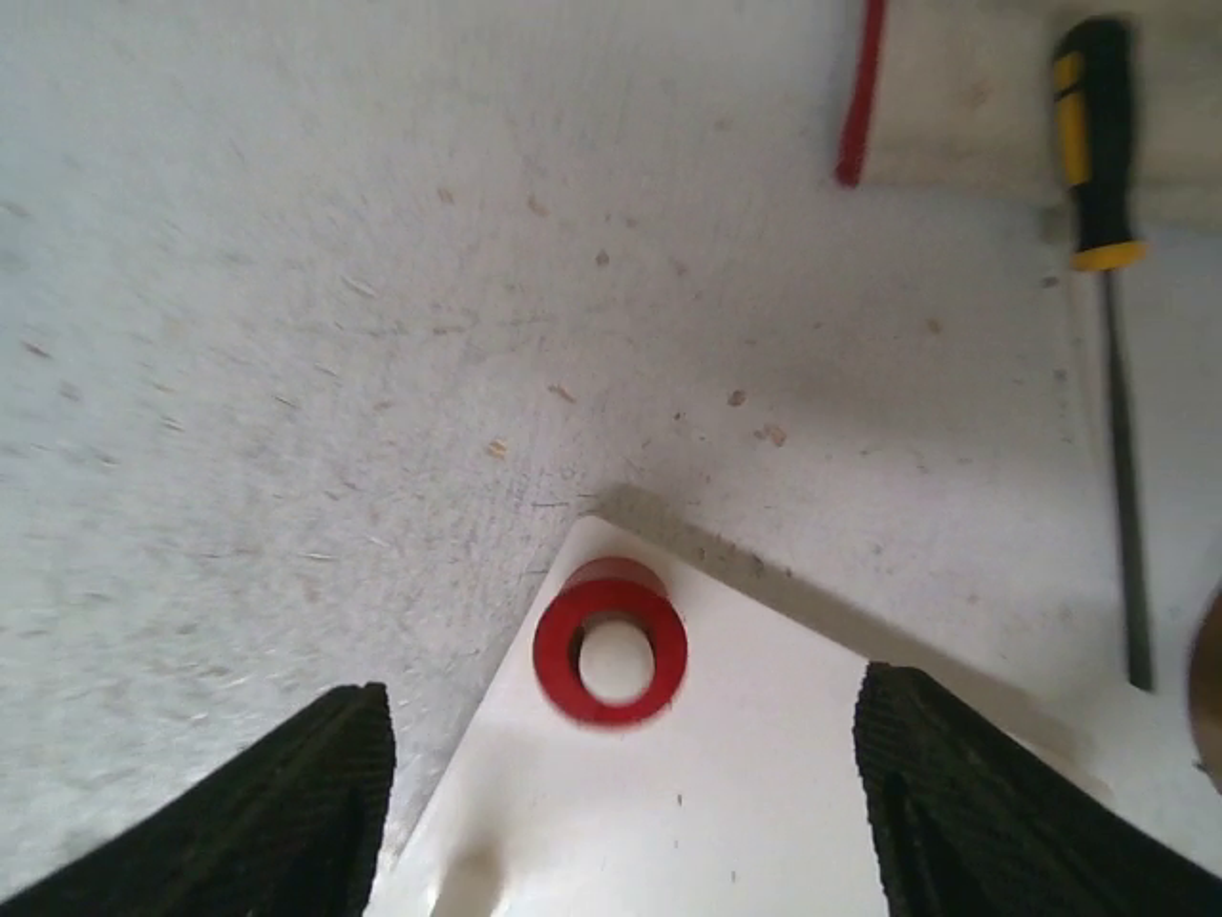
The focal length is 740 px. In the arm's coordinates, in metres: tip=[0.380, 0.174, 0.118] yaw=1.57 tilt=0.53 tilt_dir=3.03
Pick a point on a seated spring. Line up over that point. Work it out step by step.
Seated spring: at (611, 654)
Going straight down, the gripper lands at: (601, 650)
Error right in the image ≈ 0.002 m
Error up in the image ≈ -0.001 m
Image right, in the arm's axes = (cos(yaw), sin(yaw)) = (cos(1.57), sin(1.57)) = (0.001, 1.000)
Image up, in the arm's axes = (-sin(yaw), cos(yaw)) = (-1.000, 0.001)
Move = error right × image right + error up × image up = 0.002 × (0.001, 1.000) + (-0.001) × (-1.000, 0.001) = (0.001, 0.002) m
New position = tip + move = (0.380, 0.174) + (0.001, 0.002) = (0.381, 0.176) m
Length of the move = √(0.001² + 0.002²) = 0.002 m
Already lined up (within 0.02 m)? 0.002 < 0.02, so yes
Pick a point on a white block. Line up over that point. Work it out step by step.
White block: at (764, 803)
Going straight down, the gripper lands at: (601, 650)
Error right in the image ≈ 0.045 m
Error up in the image ≈ -0.053 m
Image right, in the arm's axes = (cos(yaw), sin(yaw)) = (cos(1.57), sin(1.57)) = (0.001, 1.000)
Image up, in the arm's axes = (-sin(yaw), cos(yaw)) = (-1.000, 0.001)
Move = error right × image right + error up × image up = 0.045 × (0.001, 1.000) + (-0.053) × (-1.000, 0.001) = (0.053, 0.045) m
New position = tip + move = (0.380, 0.174) + (0.053, 0.045) = (0.433, 0.219) m
Length of the move = √(0.053² + 0.045²) = 0.070 m
Already lined up (within 0.02 m)? 0.070 ≥ 0.02, so no
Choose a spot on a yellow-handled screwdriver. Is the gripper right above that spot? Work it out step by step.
Yellow-handled screwdriver: at (1098, 142)
Going straight down, the gripper lands at: (601, 650)
Error right in the image ≈ 0.127 m
Error up in the image ≈ 0.117 m
Image right, in the arm's axes = (cos(yaw), sin(yaw)) = (cos(1.57), sin(1.57)) = (0.001, 1.000)
Image up, in the arm's axes = (-sin(yaw), cos(yaw)) = (-1.000, 0.001)
Move = error right × image right + error up × image up = 0.127 × (0.001, 1.000) + 0.117 × (-1.000, 0.001) = (-0.117, 0.127) m
New position = tip + move = (0.380, 0.174) + (-0.117, 0.127) = (0.263, 0.301) m
Length of the move = √((-0.117)² + 0.127²) = 0.173 m
Lined up (within 0.02 m)? 0.173 ≥ 0.02, so no
